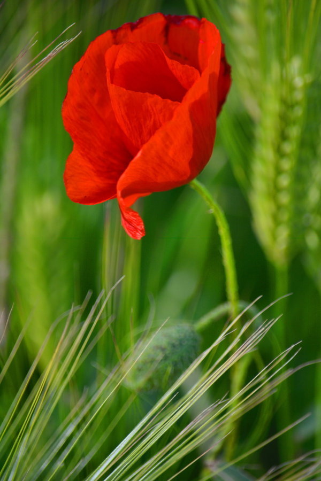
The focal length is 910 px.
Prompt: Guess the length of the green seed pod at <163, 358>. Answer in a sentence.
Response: It measures roughly 2.3 cm.

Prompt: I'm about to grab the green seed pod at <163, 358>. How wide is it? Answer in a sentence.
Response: I'd estimate 1.3 cm.

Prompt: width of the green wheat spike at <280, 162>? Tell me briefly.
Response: 1.4 cm wide.

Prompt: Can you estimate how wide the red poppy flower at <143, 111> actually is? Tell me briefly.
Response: Somewhere near 4.1 cm.

